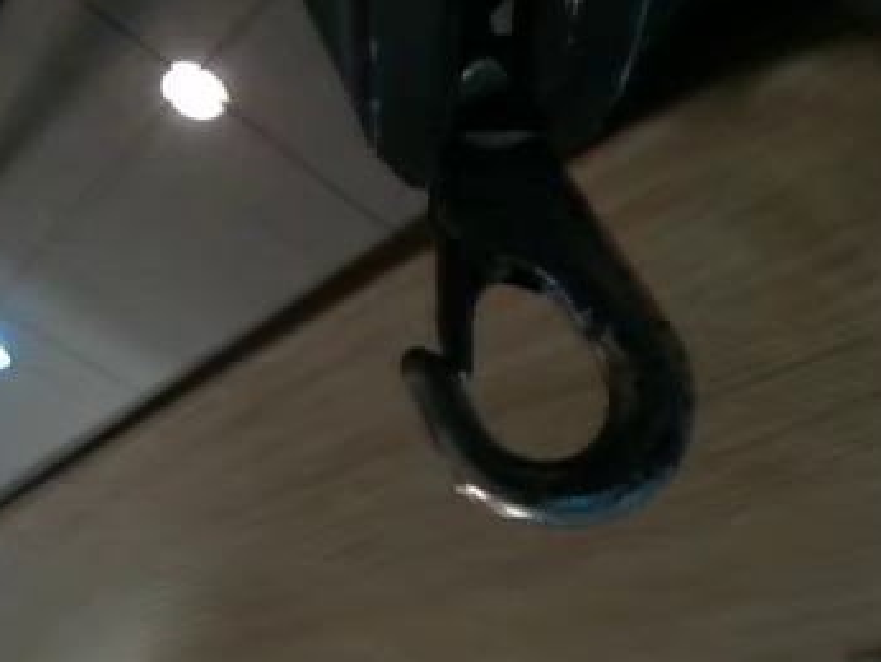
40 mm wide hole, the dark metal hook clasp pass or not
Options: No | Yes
Yes
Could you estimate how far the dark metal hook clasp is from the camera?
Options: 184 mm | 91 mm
91 mm
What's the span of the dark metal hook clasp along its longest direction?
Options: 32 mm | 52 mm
32 mm
